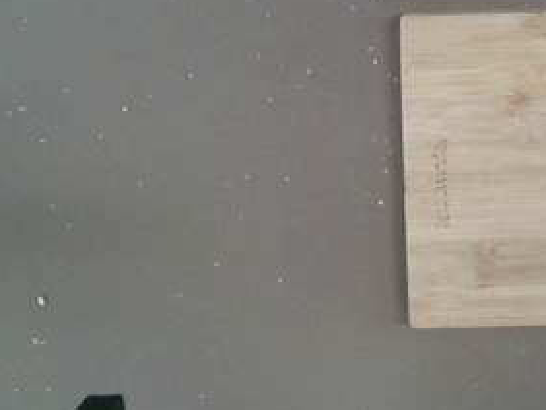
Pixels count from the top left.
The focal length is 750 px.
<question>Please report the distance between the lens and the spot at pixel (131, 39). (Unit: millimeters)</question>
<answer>That's 546 mm.</answer>
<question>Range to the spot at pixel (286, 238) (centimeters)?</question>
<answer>It's roughly 58 cm from the lens.</answer>
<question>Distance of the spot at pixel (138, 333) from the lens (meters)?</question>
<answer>Somewhere near 0.63 m.</answer>
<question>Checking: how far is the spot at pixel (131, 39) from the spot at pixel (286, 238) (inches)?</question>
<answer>They're about 7 in apart.</answer>
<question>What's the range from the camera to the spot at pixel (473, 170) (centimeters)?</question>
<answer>Around 52 cm.</answer>
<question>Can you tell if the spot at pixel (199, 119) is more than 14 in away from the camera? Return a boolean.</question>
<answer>true</answer>
